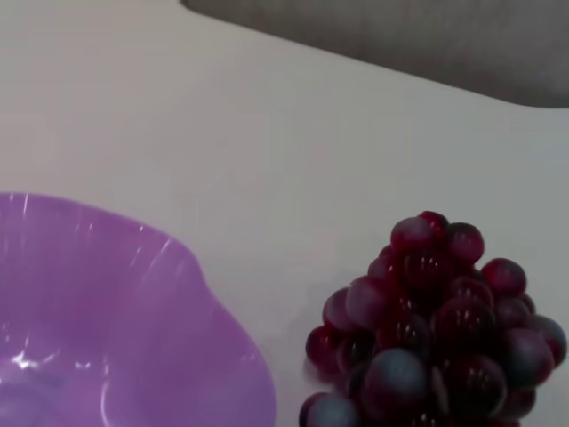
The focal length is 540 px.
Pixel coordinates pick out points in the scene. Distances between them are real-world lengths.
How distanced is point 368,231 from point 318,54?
0.790 ft

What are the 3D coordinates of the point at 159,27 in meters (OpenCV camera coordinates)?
(-0.125, -0.180, 0.520)

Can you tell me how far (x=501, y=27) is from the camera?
1.433 feet

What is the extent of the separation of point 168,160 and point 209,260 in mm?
98

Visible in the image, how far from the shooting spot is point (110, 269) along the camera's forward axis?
224 mm

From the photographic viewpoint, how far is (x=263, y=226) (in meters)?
0.31

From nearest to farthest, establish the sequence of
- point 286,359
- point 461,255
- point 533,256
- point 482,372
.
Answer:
point 482,372
point 461,255
point 286,359
point 533,256

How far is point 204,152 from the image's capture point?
0.36 m

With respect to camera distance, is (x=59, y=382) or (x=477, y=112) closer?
(x=59, y=382)

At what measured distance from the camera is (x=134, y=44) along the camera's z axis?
0.49m

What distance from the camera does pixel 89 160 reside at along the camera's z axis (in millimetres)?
348

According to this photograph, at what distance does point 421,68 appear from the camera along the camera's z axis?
0.49m

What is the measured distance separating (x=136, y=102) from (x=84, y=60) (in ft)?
0.29

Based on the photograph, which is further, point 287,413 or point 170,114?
point 170,114

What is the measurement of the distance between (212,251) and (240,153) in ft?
0.32

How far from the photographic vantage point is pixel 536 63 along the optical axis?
1.456 ft

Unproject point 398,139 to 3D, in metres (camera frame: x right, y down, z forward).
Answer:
(0.080, -0.056, 0.398)
